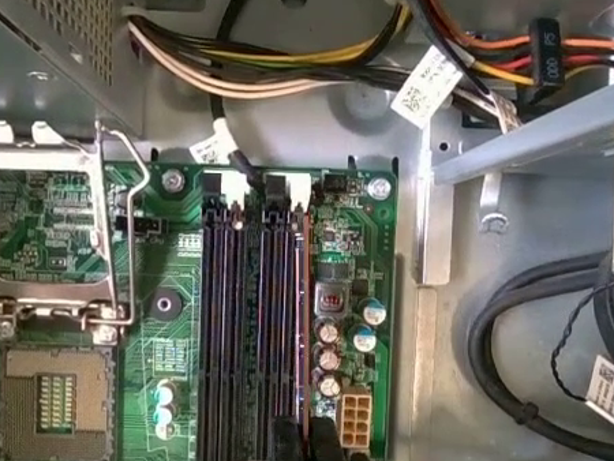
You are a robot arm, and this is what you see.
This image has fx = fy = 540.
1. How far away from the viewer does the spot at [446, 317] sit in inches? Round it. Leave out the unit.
8
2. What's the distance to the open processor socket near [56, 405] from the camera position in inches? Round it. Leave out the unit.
7
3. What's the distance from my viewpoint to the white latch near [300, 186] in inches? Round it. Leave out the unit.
7
